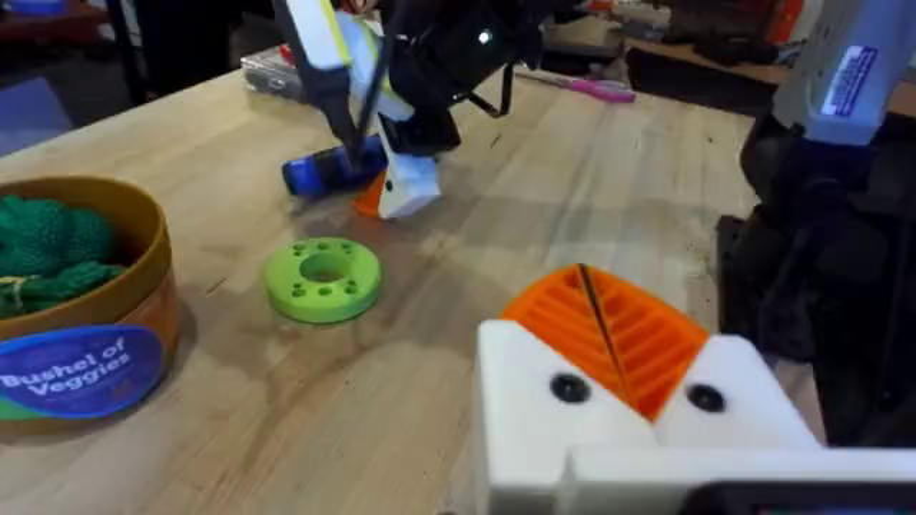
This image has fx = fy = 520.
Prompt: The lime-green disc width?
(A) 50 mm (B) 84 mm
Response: (B) 84 mm

